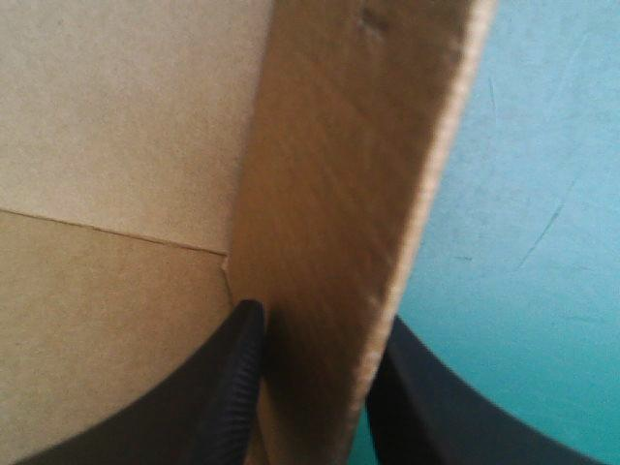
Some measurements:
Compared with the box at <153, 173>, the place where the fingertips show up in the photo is lower.
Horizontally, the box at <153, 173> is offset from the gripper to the left.
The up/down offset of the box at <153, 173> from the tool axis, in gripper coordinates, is 2.2 cm up.
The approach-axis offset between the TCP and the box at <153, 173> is 7.0 cm.
